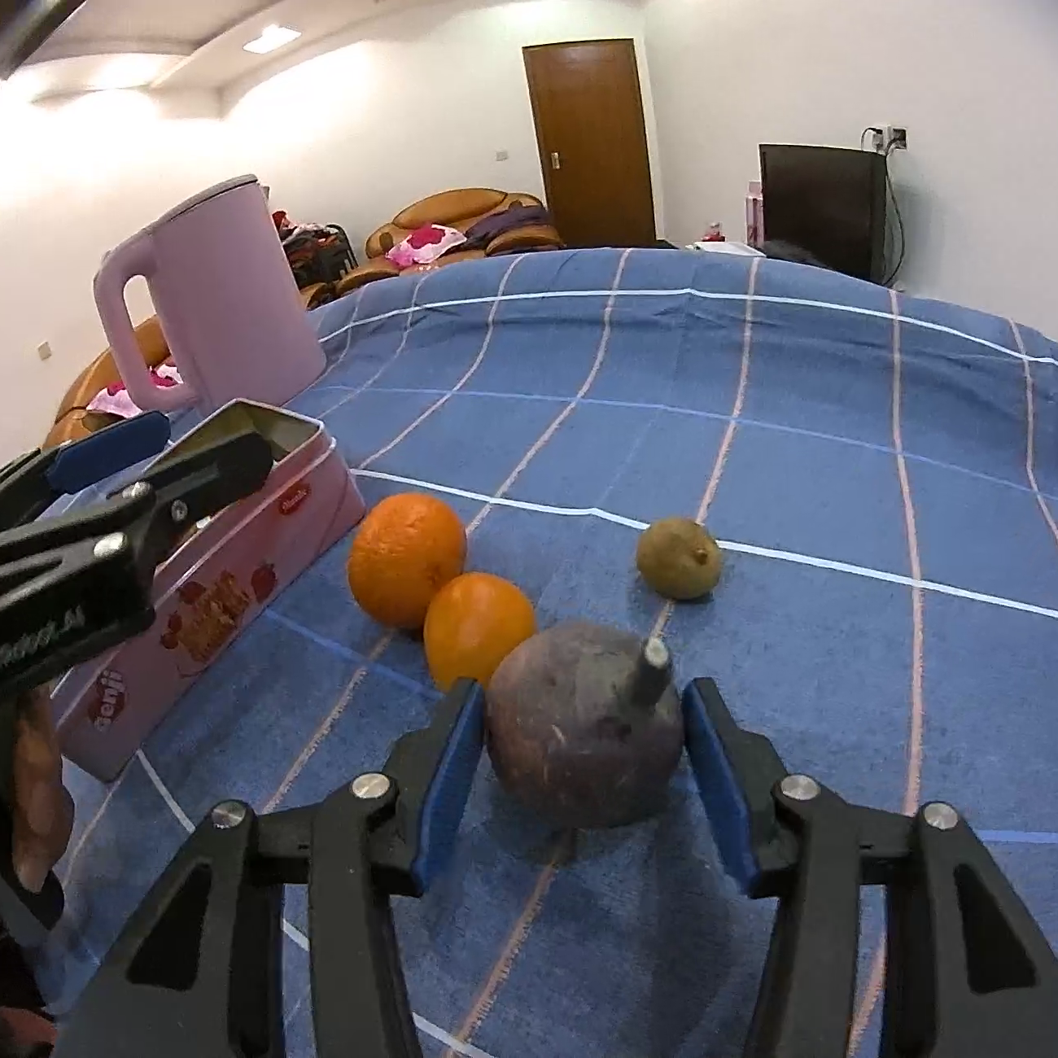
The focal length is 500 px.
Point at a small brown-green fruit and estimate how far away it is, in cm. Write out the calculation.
Pixel: (679, 557)
Endpoints: (636, 559), (722, 559)
Span in the image = 722 - 636 = 86 px
Physical span: about 2.8 cm
Depth = focal length * physical span / span in the image = 500 * 2.8 / 86 = 16.3 cm
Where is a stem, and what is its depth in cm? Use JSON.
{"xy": [653, 667], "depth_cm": 8.9}
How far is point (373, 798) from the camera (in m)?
0.069
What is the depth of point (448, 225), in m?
2.971
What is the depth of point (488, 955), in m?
0.094
